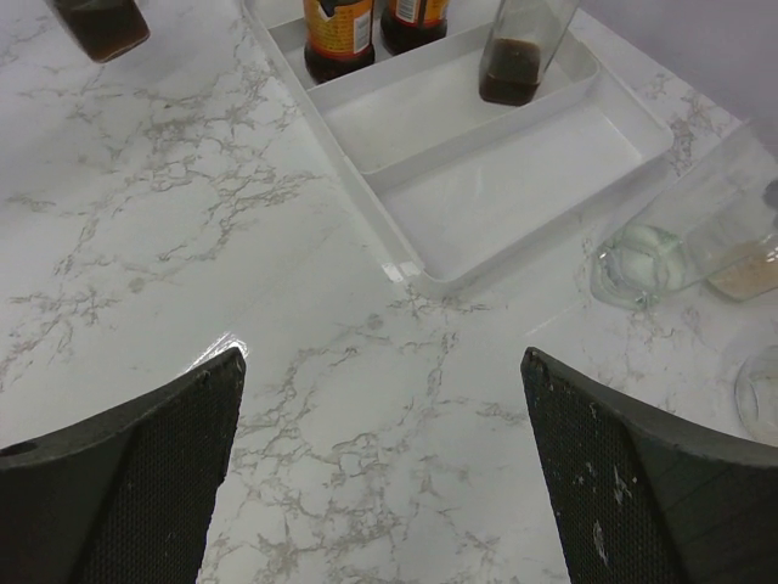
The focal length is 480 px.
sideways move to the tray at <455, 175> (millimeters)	right by 66
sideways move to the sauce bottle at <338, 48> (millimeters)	left by 37
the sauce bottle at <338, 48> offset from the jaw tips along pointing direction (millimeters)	338
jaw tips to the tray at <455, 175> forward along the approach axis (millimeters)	280
